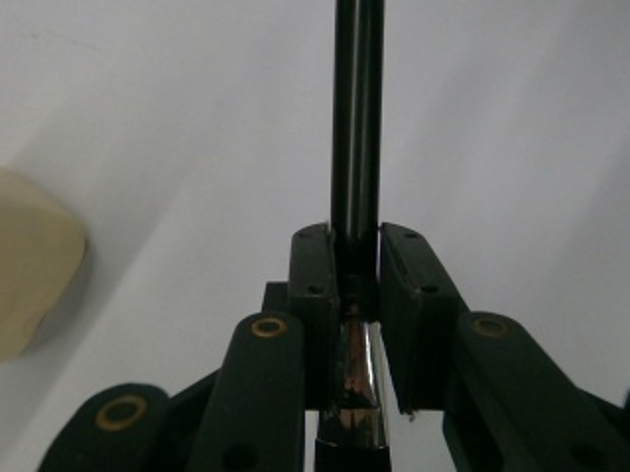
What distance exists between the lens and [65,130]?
22.8cm

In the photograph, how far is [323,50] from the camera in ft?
0.69

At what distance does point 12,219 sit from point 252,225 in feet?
0.32

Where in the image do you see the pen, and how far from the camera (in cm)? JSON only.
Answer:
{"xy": [357, 118], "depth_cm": 8.3}

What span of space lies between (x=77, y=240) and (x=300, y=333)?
17.5 centimetres

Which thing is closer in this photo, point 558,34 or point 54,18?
point 558,34

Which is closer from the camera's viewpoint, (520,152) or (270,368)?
(270,368)

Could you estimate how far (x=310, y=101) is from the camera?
8.19 inches

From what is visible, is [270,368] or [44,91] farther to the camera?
[44,91]

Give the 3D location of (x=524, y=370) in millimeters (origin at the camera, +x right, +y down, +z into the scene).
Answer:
(30, 19, 61)

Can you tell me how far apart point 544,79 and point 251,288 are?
0.536ft

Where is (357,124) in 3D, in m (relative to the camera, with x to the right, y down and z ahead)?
(0.008, -0.022, 0.083)

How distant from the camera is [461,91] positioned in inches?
7.75

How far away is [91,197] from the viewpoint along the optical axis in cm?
22.0

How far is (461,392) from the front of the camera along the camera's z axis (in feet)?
0.24

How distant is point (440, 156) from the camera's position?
0.19 m

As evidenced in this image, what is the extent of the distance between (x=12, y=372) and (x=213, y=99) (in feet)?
0.56

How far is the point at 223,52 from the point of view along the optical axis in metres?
0.22
